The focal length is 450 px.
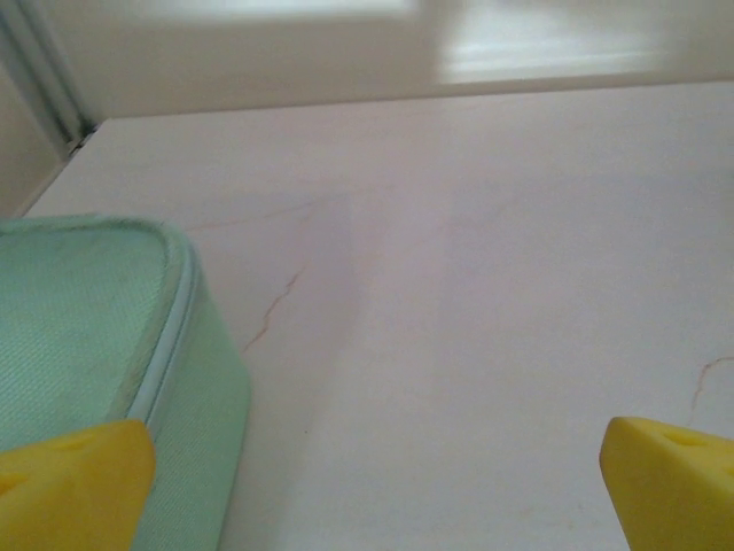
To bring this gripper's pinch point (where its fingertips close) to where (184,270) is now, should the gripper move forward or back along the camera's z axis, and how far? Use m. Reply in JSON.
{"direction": "forward", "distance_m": 0.052}

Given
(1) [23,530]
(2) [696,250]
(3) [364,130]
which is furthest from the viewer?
(3) [364,130]

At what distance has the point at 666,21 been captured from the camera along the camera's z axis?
0.41 m

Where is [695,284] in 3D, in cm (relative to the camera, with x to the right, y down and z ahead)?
(17.7, 0.5, 24.2)

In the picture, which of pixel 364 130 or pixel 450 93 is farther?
pixel 450 93

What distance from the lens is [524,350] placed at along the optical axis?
219 millimetres

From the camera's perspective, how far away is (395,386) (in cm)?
21.0

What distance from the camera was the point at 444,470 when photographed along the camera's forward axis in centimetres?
18.2

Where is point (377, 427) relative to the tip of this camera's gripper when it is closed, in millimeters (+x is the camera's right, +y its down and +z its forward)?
(3, 32, 103)

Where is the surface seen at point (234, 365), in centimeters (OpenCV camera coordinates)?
(-5.6, 3.8, 18.8)

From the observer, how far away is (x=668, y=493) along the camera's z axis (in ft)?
0.24

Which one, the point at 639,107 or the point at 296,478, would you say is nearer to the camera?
the point at 296,478

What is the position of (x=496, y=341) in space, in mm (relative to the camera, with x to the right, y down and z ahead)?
(64, 33, 224)

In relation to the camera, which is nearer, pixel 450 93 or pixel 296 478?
pixel 296 478

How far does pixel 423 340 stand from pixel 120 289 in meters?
0.14

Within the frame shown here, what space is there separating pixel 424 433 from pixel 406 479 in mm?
21

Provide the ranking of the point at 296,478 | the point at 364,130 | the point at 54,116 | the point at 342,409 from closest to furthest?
the point at 296,478 < the point at 342,409 < the point at 364,130 < the point at 54,116

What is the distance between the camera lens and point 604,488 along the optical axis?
173 mm

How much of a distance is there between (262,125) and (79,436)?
0.36 m

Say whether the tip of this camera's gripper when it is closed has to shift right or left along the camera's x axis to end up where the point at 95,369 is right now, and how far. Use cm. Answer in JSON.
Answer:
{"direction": "left", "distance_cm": 7.4}

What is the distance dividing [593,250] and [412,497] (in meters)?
0.18

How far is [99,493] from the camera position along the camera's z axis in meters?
0.08

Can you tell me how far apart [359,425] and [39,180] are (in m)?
0.40

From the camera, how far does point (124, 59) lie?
430mm

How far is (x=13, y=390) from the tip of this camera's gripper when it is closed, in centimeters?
9.6

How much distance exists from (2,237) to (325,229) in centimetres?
17.1

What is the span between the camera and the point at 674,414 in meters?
0.19
